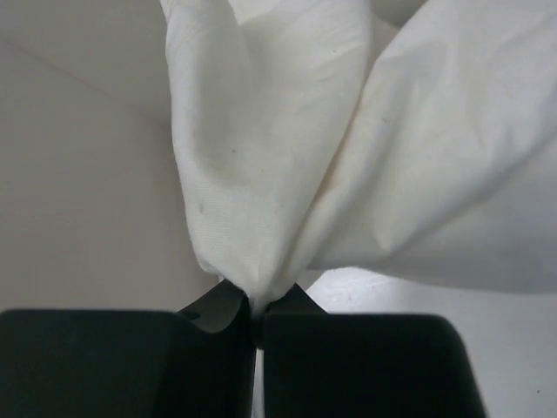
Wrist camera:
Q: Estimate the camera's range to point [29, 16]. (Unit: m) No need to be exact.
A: 0.37
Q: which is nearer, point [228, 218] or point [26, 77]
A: point [228, 218]
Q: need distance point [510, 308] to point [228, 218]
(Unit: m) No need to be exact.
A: 0.44
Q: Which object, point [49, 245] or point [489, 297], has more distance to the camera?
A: point [489, 297]
